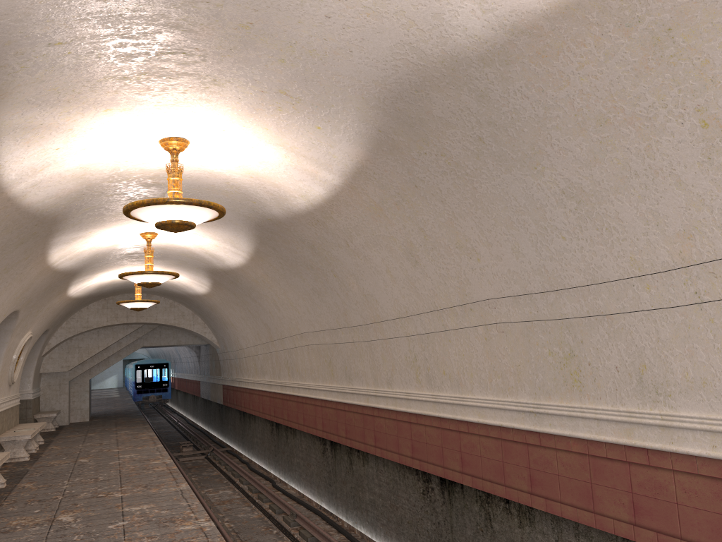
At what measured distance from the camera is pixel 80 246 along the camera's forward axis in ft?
34.3

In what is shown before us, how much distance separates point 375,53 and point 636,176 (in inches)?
75.9

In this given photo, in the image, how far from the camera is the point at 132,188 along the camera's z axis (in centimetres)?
795

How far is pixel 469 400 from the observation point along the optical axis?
6.49 meters

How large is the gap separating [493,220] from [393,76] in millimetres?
1496

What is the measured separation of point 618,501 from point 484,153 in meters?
2.78

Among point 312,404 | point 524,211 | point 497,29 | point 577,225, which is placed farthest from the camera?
point 312,404

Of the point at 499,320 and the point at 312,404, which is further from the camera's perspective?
the point at 312,404

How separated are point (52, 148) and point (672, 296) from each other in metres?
5.29

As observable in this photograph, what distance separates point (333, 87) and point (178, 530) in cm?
480

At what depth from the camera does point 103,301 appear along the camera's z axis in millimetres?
19346

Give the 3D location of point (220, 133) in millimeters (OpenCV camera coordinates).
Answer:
(-1407, -1378, 6252)

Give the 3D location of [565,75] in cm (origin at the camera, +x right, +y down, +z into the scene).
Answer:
(122, -117, 373)

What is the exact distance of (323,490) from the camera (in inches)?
449

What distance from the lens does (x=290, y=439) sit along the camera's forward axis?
13522 millimetres

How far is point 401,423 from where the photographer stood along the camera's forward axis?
808 cm

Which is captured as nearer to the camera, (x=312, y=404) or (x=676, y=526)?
(x=676, y=526)

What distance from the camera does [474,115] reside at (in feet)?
14.8

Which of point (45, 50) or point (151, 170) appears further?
point (151, 170)

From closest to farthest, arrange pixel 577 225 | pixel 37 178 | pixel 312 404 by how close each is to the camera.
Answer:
pixel 577 225 < pixel 37 178 < pixel 312 404

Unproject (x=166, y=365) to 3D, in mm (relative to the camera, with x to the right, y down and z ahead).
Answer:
(-11653, 5689, 37510)

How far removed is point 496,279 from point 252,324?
398 inches

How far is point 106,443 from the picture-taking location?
14.5m
